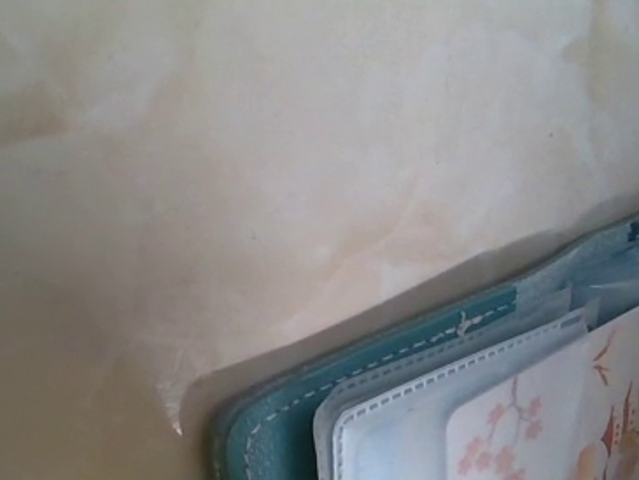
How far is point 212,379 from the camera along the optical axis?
0.083 m

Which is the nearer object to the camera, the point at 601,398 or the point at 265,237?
the point at 265,237

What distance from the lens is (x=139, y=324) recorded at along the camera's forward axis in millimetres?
75

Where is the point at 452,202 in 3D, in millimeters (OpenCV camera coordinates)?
(20, -5, 109)

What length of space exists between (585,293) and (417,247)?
40mm

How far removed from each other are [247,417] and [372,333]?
2.6 centimetres

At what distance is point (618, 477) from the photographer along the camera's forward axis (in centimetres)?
13.9

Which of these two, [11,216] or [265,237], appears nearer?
[11,216]

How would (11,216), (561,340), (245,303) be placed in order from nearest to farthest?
(11,216)
(245,303)
(561,340)

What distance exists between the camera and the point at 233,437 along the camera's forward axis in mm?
83

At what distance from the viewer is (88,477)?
7.3cm

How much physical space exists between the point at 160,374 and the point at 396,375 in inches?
1.40

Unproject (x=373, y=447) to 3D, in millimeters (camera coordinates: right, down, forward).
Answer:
(7, 28, 93)

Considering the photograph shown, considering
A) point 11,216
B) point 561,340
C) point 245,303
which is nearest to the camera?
point 11,216

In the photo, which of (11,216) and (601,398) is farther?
(601,398)

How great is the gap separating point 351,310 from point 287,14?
0.040 m

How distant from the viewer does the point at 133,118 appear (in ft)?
0.230

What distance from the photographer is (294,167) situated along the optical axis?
0.086 meters

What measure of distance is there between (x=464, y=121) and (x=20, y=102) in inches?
2.62

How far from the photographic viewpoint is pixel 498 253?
0.121 m

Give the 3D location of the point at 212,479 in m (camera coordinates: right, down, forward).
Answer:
(-0.014, 0.031, 0.086)

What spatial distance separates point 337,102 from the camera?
0.292 ft
